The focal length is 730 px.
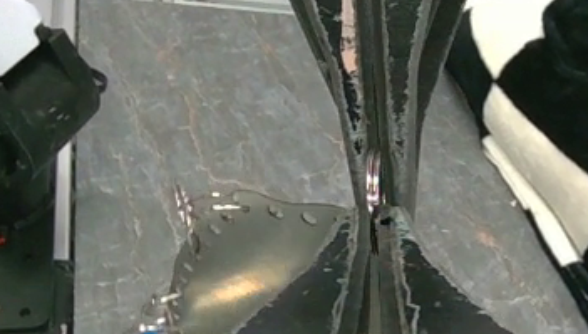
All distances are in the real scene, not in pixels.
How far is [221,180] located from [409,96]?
0.45 meters

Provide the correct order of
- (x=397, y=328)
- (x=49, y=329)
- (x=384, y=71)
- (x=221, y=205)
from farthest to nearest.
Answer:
(x=221, y=205), (x=49, y=329), (x=384, y=71), (x=397, y=328)

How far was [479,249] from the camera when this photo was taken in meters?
0.61

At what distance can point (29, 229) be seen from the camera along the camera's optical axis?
0.51m

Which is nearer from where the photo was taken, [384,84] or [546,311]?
[384,84]

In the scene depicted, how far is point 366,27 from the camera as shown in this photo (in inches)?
5.85

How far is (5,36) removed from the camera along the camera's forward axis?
1.342ft

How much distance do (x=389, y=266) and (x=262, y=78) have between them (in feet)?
1.88

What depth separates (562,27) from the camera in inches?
22.95

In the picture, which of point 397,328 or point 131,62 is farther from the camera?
point 131,62

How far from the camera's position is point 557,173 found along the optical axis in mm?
598

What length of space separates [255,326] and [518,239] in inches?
22.81

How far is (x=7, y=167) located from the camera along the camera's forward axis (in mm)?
425

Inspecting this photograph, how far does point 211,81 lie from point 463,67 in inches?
9.37

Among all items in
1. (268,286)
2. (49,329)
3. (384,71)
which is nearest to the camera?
(384,71)

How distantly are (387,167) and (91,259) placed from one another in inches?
15.86

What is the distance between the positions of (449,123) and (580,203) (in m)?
0.16

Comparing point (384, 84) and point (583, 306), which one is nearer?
point (384, 84)

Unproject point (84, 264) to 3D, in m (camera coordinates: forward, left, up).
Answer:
(0.520, 0.141, -0.066)

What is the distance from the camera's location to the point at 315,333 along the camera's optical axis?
83mm

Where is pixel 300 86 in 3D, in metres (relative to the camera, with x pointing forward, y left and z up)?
(0.674, -0.009, 0.075)

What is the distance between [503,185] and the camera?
662 mm

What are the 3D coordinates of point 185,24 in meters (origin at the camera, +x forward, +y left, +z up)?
(0.687, 0.099, 0.133)
